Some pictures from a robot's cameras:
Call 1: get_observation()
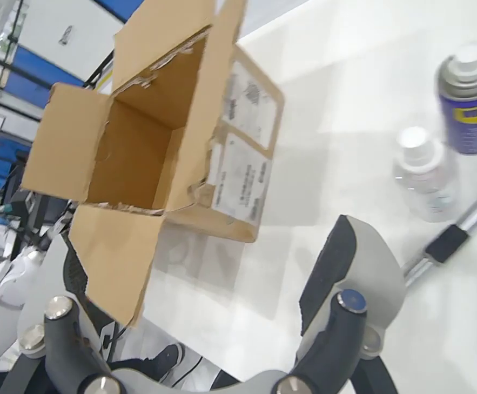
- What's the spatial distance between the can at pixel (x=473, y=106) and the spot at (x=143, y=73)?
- 0.423 m
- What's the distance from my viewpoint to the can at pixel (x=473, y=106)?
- 0.192 m
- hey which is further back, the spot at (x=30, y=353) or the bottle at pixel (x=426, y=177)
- the bottle at pixel (x=426, y=177)
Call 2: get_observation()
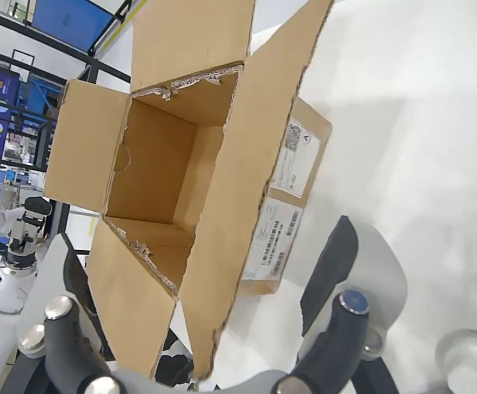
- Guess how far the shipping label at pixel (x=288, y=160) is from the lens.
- 0.301 m
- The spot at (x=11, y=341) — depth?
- 0.542 m
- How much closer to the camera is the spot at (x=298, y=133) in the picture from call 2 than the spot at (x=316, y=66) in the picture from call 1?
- 0.099 m
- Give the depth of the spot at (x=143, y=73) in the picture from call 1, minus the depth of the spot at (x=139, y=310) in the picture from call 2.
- 0.139 m
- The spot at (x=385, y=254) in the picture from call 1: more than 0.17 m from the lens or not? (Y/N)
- N
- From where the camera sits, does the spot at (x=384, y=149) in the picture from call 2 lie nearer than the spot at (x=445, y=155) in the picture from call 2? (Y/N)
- N
